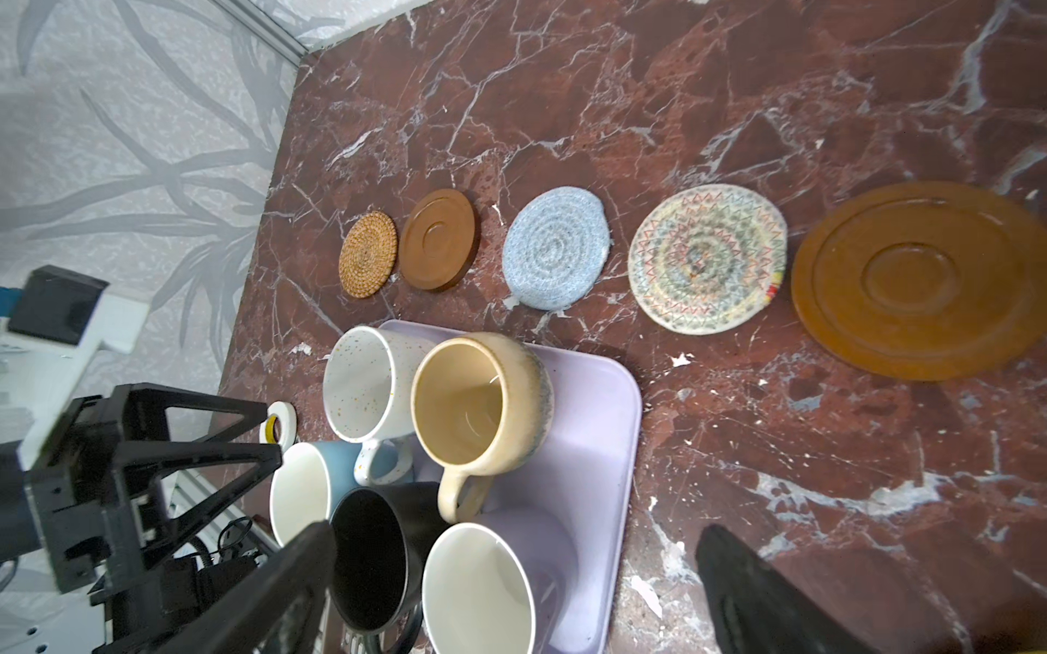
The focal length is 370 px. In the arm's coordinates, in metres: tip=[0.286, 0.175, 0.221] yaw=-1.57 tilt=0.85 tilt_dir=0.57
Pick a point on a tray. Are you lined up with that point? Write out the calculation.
Tray: pixel (576, 480)
Where the gripper would land, going straight down: (655, 459)
Gap right in the image ≈ -0.061 m
Gap up in the image ≈ -0.017 m
Image right, in the arm's axes = (cos(yaw), sin(yaw)) = (cos(-1.57), sin(-1.57)) = (0.001, -1.000)
Image up, in the arm's axes = (-sin(yaw), cos(yaw)) = (1.000, 0.001)
Move = gap right × image right + gap up × image up = -0.061 × (0.001, -1.000) + (-0.017) × (1.000, 0.001) = (-0.017, 0.061) m
Goal = tip + move = (0.286, 0.175) + (-0.017, 0.061) = (0.269, 0.236) m
Length of the move = √((-0.017)² + 0.061²) = 0.063 m
Lined up (within 0.02 m)? 0.063 ≥ 0.02, so no
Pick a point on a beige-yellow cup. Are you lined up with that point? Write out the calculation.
Beige-yellow cup: pixel (481, 391)
Where the gripper would land, going straight down: (655, 459)
Gap right in the image ≈ -0.133 m
Gap up in the image ≈ 0.050 m
Image right, in the arm's axes = (cos(yaw), sin(yaw)) = (cos(-1.57), sin(-1.57)) = (0.001, -1.000)
Image up, in the arm's axes = (-sin(yaw), cos(yaw)) = (1.000, 0.001)
Move = gap right × image right + gap up × image up = -0.133 × (0.001, -1.000) + 0.050 × (1.000, 0.001) = (0.050, 0.133) m
Goal = tip + move = (0.286, 0.175) + (0.050, 0.133) = (0.336, 0.308) m
Length of the move = √(0.050² + 0.133²) = 0.142 m
Lined up (within 0.02 m)? 0.142 ≥ 0.02, so no
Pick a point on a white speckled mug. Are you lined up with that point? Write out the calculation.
White speckled mug: pixel (372, 364)
Where the gripper would land, going straight down: (655, 459)
Gap right in the image ≈ -0.241 m
Gap up in the image ≈ 0.076 m
Image right, in the arm's axes = (cos(yaw), sin(yaw)) = (cos(-1.57), sin(-1.57)) = (0.001, -1.000)
Image up, in the arm's axes = (-sin(yaw), cos(yaw)) = (1.000, 0.001)
Move = gap right × image right + gap up × image up = -0.241 × (0.001, -1.000) + 0.076 × (1.000, 0.001) = (0.076, 0.241) m
Goal = tip + move = (0.286, 0.175) + (0.076, 0.241) = (0.362, 0.416) m
Length of the move = √(0.076² + 0.241²) = 0.253 m
Lined up (within 0.02 m)? 0.253 ≥ 0.02, so no
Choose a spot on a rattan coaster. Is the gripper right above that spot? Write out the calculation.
Rattan coaster: pixel (368, 248)
Where the gripper would land, going straight down: (655, 459)
Gap right in the image ≈ -0.328 m
Gap up in the image ≈ 0.228 m
Image right, in the arm's axes = (cos(yaw), sin(yaw)) = (cos(-1.57), sin(-1.57)) = (0.001, -1.000)
Image up, in the arm's axes = (-sin(yaw), cos(yaw)) = (1.000, 0.001)
Move = gap right × image right + gap up × image up = -0.328 × (0.001, -1.000) + 0.228 × (1.000, 0.001) = (0.228, 0.328) m
Goal = tip + move = (0.286, 0.175) + (0.228, 0.328) = (0.514, 0.503) m
Length of the move = √(0.228² + 0.328²) = 0.399 m
Lined up (within 0.02 m)? 0.399 ≥ 0.02, so no
